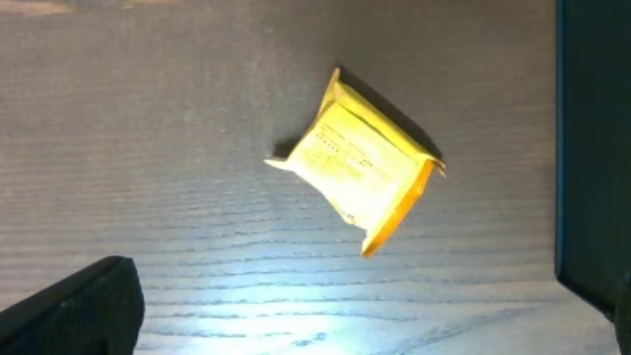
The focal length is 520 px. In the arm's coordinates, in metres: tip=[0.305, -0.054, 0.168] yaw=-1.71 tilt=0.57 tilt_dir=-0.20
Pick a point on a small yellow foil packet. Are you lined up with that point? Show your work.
Small yellow foil packet: pixel (357, 157)
Spot straight below the gripper: (362, 210)
Gap right in the picture ≈ -0.002 m
Gap up in the picture ≈ 0.025 m
Picture right, in the arm's axes = (cos(yaw), sin(yaw)) = (cos(-1.71), sin(-1.71)) = (-0.139, -0.990)
Picture up, in the arm's axes = (-sin(yaw), cos(yaw)) = (0.990, -0.139)
Move = gap right × picture right + gap up × picture up = -0.002 × (-0.139, -0.990) + 0.025 × (0.990, -0.139) = (0.025, -0.001) m
Goal = tip + move = (0.305, -0.054) + (0.025, -0.001) = (0.330, -0.055) m
Length of the move = √(0.025² + (-0.001)²) = 0.025 m
Lined up (within 0.02 m)? 0.025 ≥ 0.02, so no
